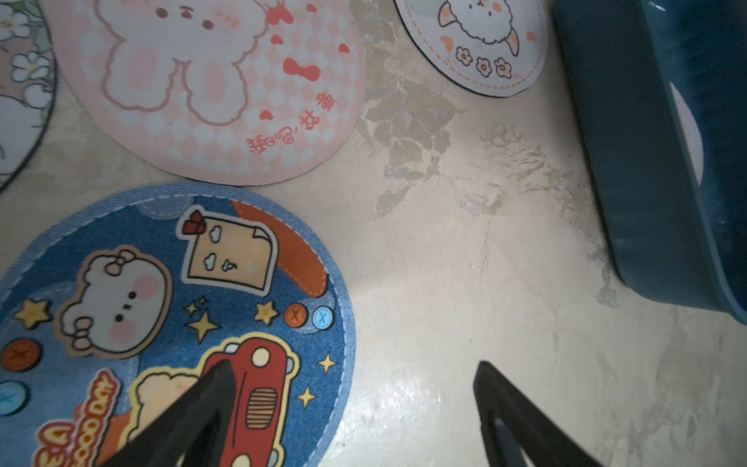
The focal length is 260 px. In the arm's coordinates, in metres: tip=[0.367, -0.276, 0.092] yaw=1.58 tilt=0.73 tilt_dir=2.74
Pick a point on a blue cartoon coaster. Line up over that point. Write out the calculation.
Blue cartoon coaster: pixel (183, 278)
Spot straight below the gripper: (324, 336)
Error right in the picture ≈ -0.078 m
Error up in the picture ≈ 0.033 m
Picture right, in the arm's axes = (cos(yaw), sin(yaw)) = (cos(1.58), sin(1.58)) = (-0.009, 1.000)
Picture up, in the arm's axes = (-sin(yaw), cos(yaw)) = (-1.000, -0.009)
Move = error right × picture right + error up × picture up = -0.078 × (-0.009, 1.000) + 0.033 × (-1.000, -0.009) = (-0.032, -0.078) m
New position = tip + move = (0.367, -0.276) + (-0.032, -0.078) = (0.335, -0.354) m
Distance to move = √((-0.032)² + (-0.078)²) = 0.084 m
Already lined up (within 0.02 m)? 0.084 ≥ 0.02, so no
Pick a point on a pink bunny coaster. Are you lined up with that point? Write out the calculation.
Pink bunny coaster: pixel (224, 88)
Spot straight below the gripper: (324, 336)
Error right in the picture ≈ -0.066 m
Error up in the picture ≈ 0.139 m
Picture right, in the arm's axes = (cos(yaw), sin(yaw)) = (cos(1.58), sin(1.58)) = (-0.009, 1.000)
Picture up, in the arm's axes = (-sin(yaw), cos(yaw)) = (-1.000, -0.009)
Move = error right × picture right + error up × picture up = -0.066 × (-0.009, 1.000) + 0.139 × (-1.000, -0.009) = (-0.138, -0.067) m
New position = tip + move = (0.367, -0.276) + (-0.138, -0.067) = (0.229, -0.343) m
Distance to move = √((-0.138)² + (-0.067)²) = 0.153 m
Lined up (within 0.02 m)? 0.153 ≥ 0.02, so no
